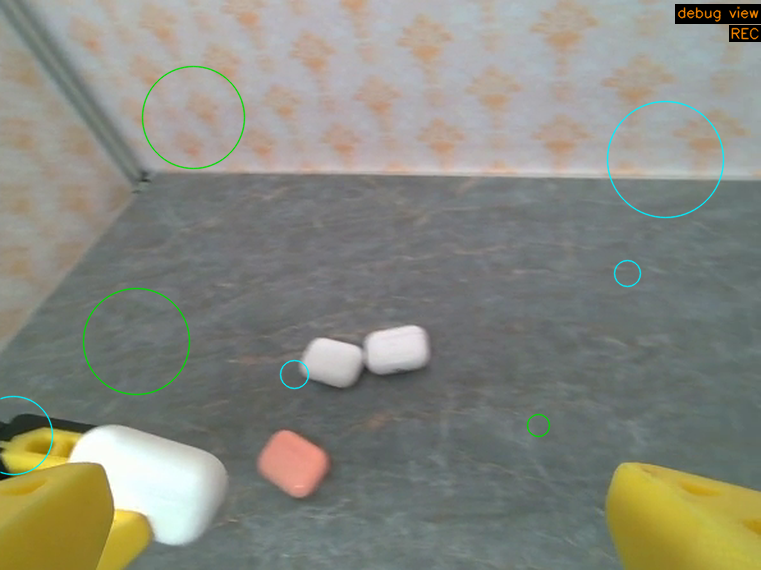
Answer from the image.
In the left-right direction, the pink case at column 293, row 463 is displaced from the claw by 5.4 centimetres to the left.
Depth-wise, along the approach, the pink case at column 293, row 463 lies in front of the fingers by 24.9 centimetres.
